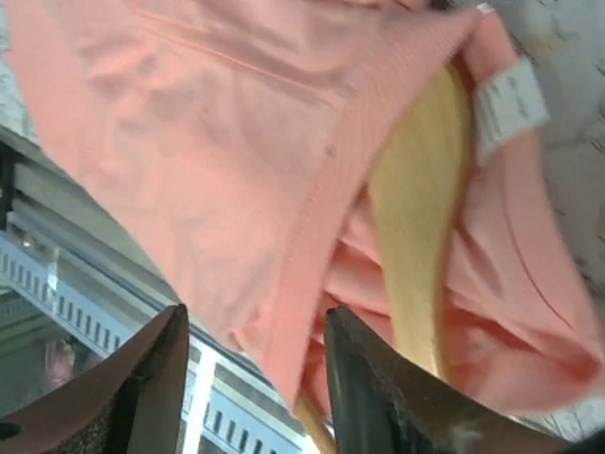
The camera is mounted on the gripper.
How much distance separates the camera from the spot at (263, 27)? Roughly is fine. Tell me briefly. 27 centimetres.
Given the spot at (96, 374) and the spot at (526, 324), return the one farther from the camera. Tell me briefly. The spot at (526, 324) is more distant.
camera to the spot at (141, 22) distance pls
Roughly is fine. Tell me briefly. 30 centimetres from the camera.
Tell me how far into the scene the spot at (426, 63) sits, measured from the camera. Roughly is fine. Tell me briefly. 23 centimetres, roughly.
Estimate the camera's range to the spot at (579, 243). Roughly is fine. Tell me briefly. Roughly 26 centimetres.
